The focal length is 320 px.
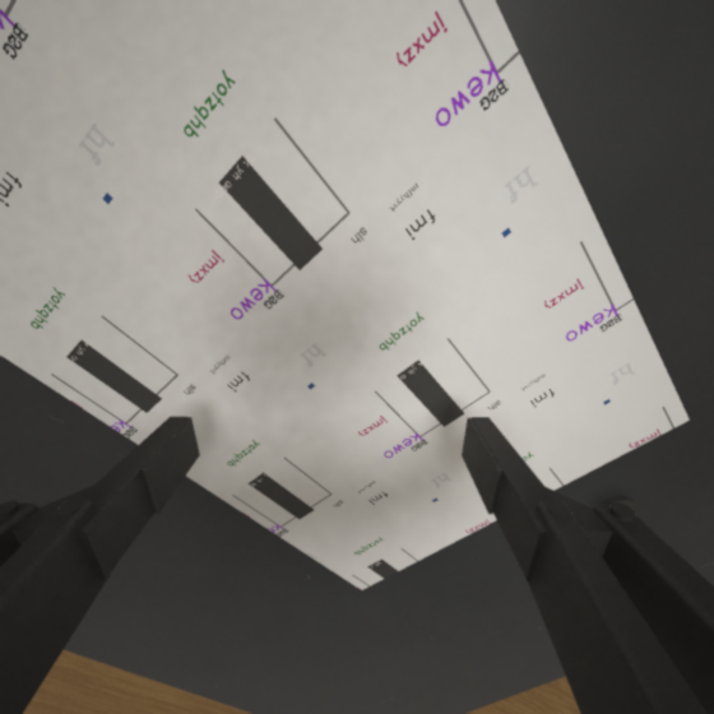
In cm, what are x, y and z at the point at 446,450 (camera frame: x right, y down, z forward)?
(4.5, 4.7, 15.9)

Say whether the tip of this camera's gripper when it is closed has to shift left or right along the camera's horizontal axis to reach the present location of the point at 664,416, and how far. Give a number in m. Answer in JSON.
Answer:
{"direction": "right", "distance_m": 0.160}

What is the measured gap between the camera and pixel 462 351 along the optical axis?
13.5 centimetres

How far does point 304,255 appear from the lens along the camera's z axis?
0.116m

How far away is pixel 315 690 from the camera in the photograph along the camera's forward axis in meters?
0.276

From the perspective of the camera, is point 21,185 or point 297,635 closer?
point 21,185

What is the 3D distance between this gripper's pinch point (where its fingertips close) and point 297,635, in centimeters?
21.3

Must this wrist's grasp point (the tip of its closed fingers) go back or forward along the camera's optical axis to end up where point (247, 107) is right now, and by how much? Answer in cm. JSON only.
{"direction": "back", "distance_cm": 2.3}

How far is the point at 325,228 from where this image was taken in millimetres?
112

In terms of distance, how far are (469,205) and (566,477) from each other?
5.94 inches

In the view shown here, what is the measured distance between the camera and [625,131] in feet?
0.336

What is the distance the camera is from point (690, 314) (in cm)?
13.1

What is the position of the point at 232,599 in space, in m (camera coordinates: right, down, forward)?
(-0.083, 0.163, 0.212)

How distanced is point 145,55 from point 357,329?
10.4 centimetres

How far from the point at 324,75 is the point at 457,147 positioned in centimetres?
4.6

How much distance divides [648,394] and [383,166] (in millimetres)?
157

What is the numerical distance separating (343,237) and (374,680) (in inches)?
14.00

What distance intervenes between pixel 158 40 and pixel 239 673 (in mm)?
389

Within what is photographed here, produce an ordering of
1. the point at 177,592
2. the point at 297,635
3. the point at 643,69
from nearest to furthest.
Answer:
1. the point at 643,69
2. the point at 177,592
3. the point at 297,635

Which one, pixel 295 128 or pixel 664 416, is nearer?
pixel 295 128

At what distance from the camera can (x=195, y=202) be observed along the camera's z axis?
108 millimetres

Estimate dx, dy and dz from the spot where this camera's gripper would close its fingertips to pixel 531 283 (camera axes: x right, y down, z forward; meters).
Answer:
(0.078, -0.059, 0.004)

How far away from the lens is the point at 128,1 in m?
0.086

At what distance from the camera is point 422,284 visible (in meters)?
0.122

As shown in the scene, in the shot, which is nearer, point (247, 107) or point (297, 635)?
point (247, 107)

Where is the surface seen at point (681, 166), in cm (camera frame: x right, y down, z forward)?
(11.0, -6.5, 10.7)

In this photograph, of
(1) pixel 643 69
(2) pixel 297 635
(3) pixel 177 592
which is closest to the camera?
(1) pixel 643 69
